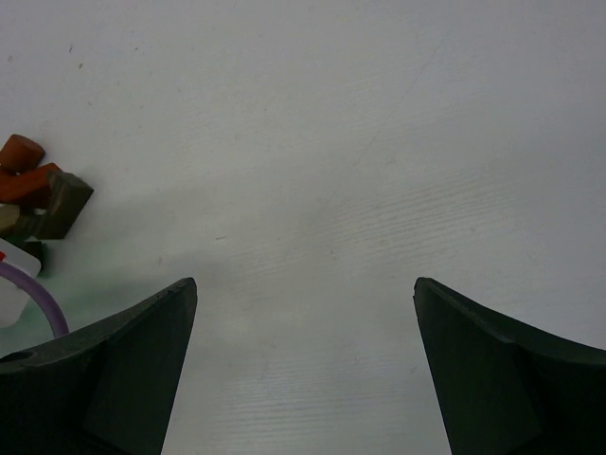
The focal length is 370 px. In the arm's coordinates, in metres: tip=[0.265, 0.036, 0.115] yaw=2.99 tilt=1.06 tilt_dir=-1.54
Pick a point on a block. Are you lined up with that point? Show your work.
Block: at (22, 155)
Going straight down, the gripper lands at: (363, 283)
Gap right in the picture ~ -0.325 m
Gap up in the picture ~ 0.123 m
Picture right, in the arm's axes = (cos(yaw), sin(yaw)) = (cos(2.99), sin(2.99)) = (-0.989, 0.151)
Picture up, in the arm's axes = (-sin(yaw), cos(yaw)) = (-0.151, -0.989)
Move = gap right * picture right + gap up * picture up = -0.325 * (-0.989, 0.151) + 0.123 * (-0.151, -0.989) = (0.303, -0.171) m
Goal = tip + move = (0.265, 0.036) + (0.303, -0.171) = (0.568, -0.135) m
Distance to move = sqrt(0.303**2 + (-0.171)**2) = 0.348 m
Lined up (within 0.02 m)? 0.348 >= 0.02, so no
